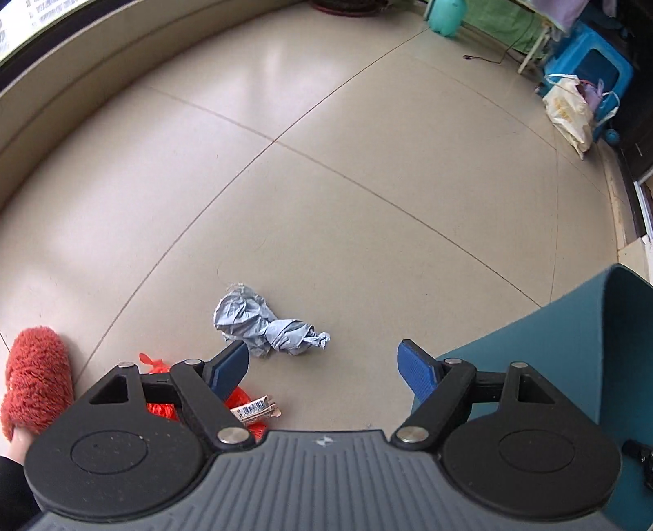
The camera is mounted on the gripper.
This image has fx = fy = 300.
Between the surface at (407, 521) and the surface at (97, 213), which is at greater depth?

The surface at (97, 213), it's more distant.

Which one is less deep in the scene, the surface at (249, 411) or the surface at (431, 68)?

The surface at (249, 411) is in front.

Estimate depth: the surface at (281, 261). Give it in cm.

Looks like 40.5 centimetres.

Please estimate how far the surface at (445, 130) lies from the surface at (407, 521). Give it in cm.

My estimate is 68.7 centimetres.

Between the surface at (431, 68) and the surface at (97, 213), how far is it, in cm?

About 88.5 centimetres apart.

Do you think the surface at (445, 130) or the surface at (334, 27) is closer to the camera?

The surface at (445, 130) is in front.

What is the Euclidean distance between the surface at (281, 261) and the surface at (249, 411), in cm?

Approximately 19.6 centimetres.

